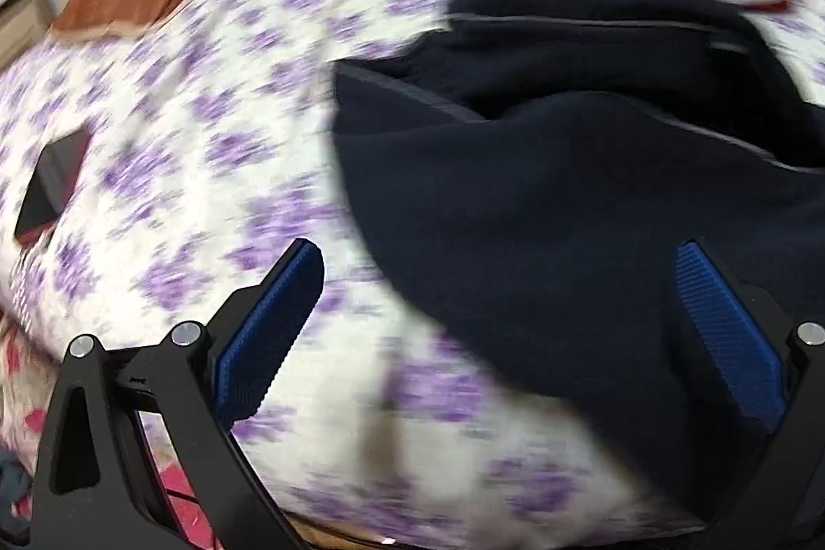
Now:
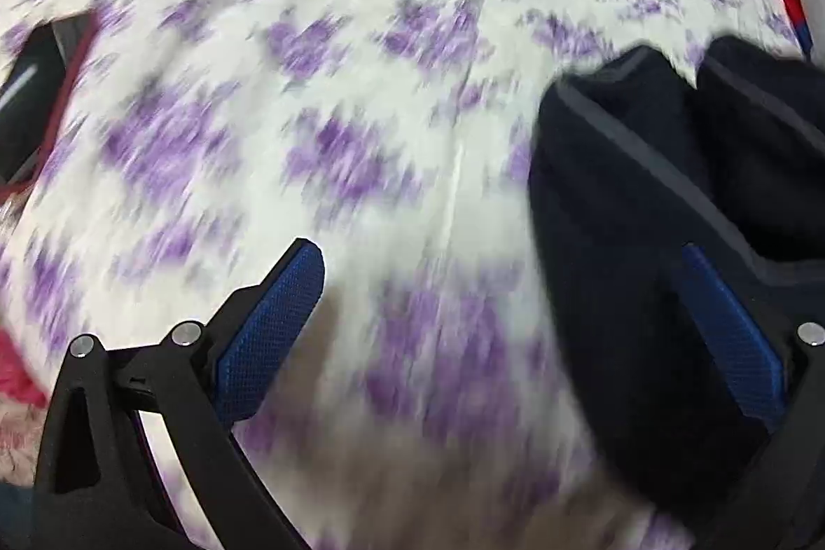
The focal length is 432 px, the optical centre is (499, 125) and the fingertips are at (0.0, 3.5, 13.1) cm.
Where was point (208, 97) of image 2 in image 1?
[161, 144]
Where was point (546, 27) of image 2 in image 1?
[367, 50]
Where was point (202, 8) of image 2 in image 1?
[152, 101]
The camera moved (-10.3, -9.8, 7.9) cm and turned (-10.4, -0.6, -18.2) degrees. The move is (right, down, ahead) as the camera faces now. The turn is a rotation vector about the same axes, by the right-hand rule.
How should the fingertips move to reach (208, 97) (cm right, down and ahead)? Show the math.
Same point in image 1: (161, 144)
Lens distortion: too large to triangulate
Depth by eye ≈ 17.0 cm
Right of the camera ≈ -13.7 cm
Down from the camera ≈ -1.3 cm
From the fingertips = (right, down, depth) - fingertips = (-13.7, -1.3, 17.0) - (0.0, 3.5, 13.1) = (-13.7, -4.8, 3.9) cm
If I closed now, would that point be between the fingertips? no
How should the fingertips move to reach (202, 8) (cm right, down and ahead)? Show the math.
Same point in image 1: (152, 101)
Lens distortion: too large to triangulate
Depth by eye ≈ 19.4 cm
Right of the camera ≈ -16.7 cm
Down from the camera ≈ -6.6 cm
From the fingertips = (right, down, depth) - fingertips = (-16.7, -6.6, 19.4) - (0.0, 3.5, 13.1) = (-16.7, -10.1, 6.3) cm
If I closed now, would that point be between the fingertips? no
